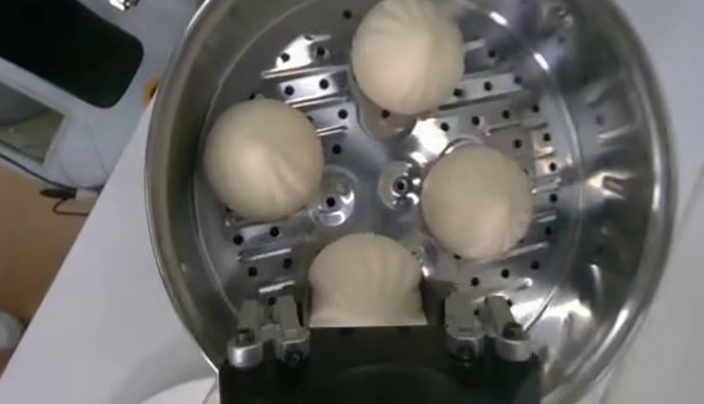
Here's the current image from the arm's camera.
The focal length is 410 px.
Check if the point at column 117, row 368 is closer to camera than the point at column 642, row 180.
no
If I'm looking through this camera, how far away is the point at column 521, row 114?
It's roughly 29.7 centimeters from the lens.
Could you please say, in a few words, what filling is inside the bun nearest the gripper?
Can't tell from the photo.
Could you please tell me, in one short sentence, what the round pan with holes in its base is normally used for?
It is normally used for steaming food.
distance camera the bun located at column 366, row 284
I'd estimate 22.9 centimeters.
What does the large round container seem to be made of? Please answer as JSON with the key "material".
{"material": "metal"}
Please report the distance between the lens and the point at column 416, row 168.
Around 29.0 centimeters.
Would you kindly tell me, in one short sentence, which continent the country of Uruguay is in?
Uruguay is in South America.
